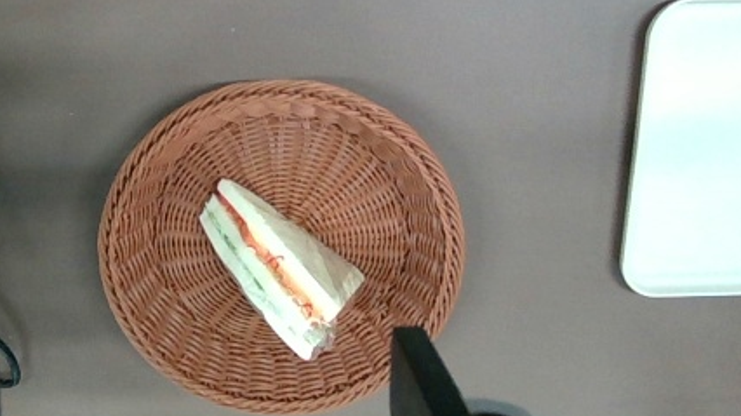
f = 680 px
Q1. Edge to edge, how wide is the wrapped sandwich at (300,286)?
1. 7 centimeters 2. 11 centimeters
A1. 1. 7 centimeters

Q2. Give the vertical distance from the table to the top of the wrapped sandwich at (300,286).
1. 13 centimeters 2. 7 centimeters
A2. 1. 13 centimeters

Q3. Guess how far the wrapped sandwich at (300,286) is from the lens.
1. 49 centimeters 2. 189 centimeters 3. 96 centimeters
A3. 1. 49 centimeters

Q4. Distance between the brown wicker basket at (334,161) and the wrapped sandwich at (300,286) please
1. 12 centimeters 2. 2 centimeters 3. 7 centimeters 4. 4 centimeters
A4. 1. 12 centimeters

